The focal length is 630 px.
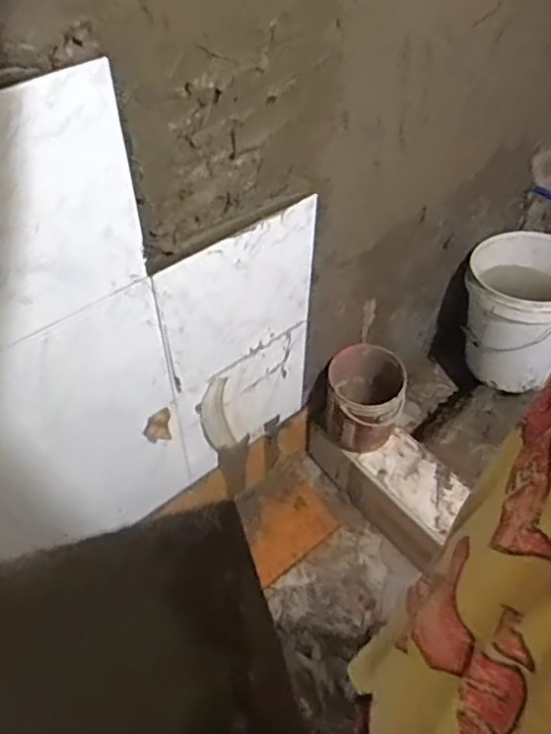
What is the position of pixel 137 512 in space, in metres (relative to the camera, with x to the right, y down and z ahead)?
(-0.258, 0.273, 1.209)

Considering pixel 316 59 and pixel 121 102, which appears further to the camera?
pixel 316 59

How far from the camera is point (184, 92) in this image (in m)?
0.729

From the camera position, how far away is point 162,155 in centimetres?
76.8

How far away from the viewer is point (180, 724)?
401mm

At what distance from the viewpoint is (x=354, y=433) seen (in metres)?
1.487

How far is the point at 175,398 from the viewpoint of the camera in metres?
1.077

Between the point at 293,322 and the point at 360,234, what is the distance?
0.214 metres

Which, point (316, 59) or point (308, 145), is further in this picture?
point (308, 145)

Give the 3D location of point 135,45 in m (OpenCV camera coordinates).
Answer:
(-0.146, -0.335, 0.653)

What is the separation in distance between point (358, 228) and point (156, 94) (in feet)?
1.814

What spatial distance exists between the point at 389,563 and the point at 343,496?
0.197 m

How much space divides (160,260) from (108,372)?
0.198 metres

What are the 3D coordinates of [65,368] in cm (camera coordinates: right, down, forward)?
(-28.9, 0.2, 88.7)

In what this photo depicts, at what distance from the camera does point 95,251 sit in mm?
767

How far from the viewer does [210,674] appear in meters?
0.419

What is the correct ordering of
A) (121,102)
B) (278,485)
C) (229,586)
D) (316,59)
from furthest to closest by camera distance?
(278,485), (316,59), (121,102), (229,586)

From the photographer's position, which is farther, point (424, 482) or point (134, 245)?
point (424, 482)

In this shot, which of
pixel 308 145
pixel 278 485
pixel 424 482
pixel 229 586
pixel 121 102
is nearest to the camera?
pixel 229 586

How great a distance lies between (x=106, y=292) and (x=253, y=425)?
572 millimetres

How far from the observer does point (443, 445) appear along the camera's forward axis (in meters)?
1.522

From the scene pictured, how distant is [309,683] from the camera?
1.356m

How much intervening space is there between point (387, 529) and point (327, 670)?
340 millimetres
